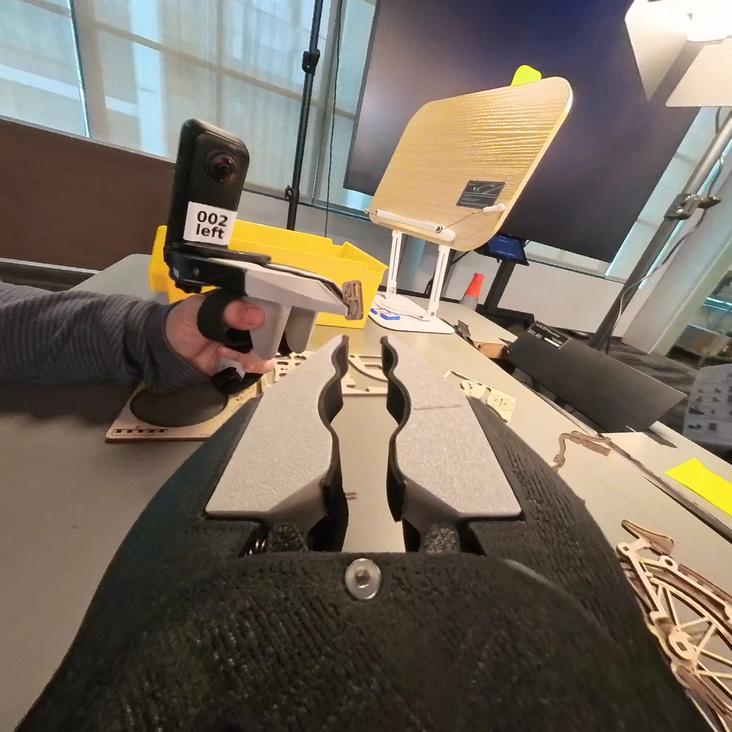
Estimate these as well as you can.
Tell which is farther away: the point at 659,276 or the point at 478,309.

Measured from the camera, the farther of the point at 659,276 and the point at 478,309 is the point at 659,276.

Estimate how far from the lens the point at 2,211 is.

The camera sees the point at 2,211 at a depth of 1.93 meters.

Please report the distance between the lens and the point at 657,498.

The distance from the camera to the point at 657,498 is 0.28 meters.

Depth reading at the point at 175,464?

The point at 175,464 lies at roughly 0.20 meters from the camera.

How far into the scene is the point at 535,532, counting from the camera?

Seen from the camera, the point at 535,532 lies at a depth of 0.06 meters.

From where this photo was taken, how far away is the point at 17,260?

Along the camera's viewing axis, the point at 17,260 is 2.04 meters out.

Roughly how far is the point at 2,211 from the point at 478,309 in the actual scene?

The point at 2,211 and the point at 478,309 are 3.02 meters apart.

